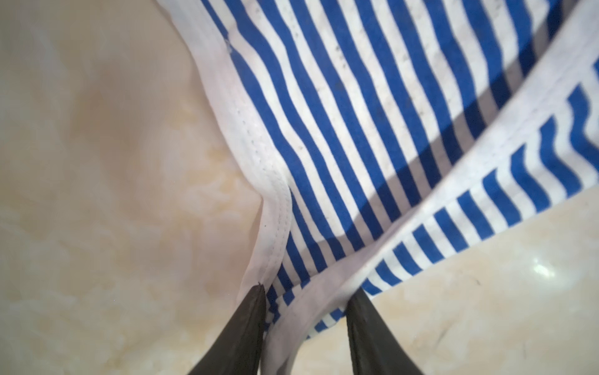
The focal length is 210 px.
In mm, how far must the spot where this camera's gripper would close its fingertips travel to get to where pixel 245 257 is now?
32

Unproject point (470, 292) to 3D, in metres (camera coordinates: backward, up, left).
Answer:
(-0.095, -0.047, -0.077)

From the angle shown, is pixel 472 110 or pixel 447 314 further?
pixel 447 314

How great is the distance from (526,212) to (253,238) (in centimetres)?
10.9

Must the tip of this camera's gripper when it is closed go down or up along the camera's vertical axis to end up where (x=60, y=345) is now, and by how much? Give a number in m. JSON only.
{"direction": "down", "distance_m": 0.040}

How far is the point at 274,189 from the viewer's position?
0.279 feet

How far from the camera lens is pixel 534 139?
0.066 metres

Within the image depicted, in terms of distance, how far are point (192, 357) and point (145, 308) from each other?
0.123 feet

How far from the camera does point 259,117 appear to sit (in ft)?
0.258

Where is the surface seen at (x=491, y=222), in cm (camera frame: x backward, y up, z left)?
(-8.3, -1.5, -7.5)

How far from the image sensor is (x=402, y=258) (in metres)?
0.089

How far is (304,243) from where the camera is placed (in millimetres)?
89

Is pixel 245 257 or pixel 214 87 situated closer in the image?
pixel 214 87

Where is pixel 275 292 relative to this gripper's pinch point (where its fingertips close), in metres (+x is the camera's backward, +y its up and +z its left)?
(-0.001, 0.004, 0.012)

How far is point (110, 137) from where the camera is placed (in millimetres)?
90

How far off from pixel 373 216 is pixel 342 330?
0.203 feet

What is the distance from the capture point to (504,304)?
9.6 centimetres

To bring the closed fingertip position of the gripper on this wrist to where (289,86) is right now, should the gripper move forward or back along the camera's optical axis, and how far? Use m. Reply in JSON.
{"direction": "back", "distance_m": 0.020}

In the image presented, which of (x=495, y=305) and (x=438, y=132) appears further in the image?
(x=495, y=305)

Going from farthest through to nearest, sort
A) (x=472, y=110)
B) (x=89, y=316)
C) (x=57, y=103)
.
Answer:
(x=89, y=316) > (x=57, y=103) > (x=472, y=110)

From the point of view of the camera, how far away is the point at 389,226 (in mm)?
85

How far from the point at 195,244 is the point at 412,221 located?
97 mm

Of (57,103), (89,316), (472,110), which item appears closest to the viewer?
(472,110)

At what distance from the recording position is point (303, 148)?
0.080 metres

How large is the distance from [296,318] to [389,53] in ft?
0.319

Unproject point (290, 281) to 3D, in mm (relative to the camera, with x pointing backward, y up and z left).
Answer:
(-93, -41, 5)

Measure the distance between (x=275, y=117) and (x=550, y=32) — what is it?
3.29 inches
